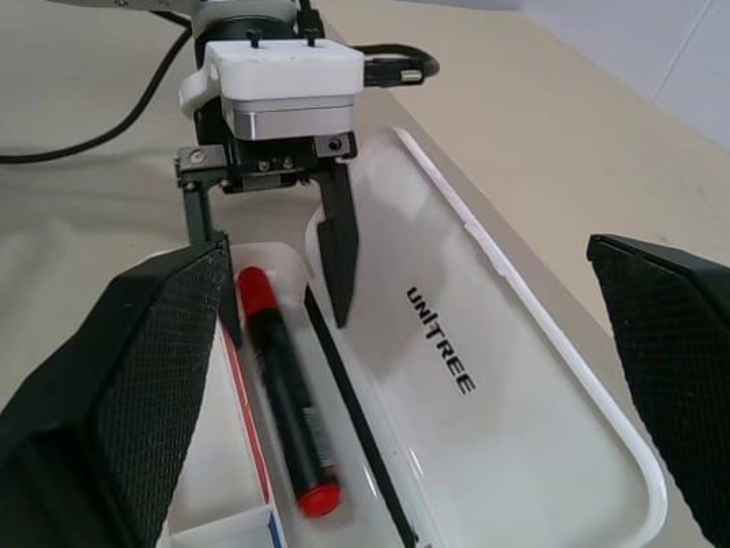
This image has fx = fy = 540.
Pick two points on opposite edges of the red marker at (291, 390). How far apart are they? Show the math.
True size ≈ 1.7 cm
Edges: (269, 396), (306, 386)
Apparent size = √((306 − 269)² + (396 − 386)²) = 38 px
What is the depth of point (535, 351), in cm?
19.9
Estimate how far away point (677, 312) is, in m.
0.075
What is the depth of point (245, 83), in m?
0.175
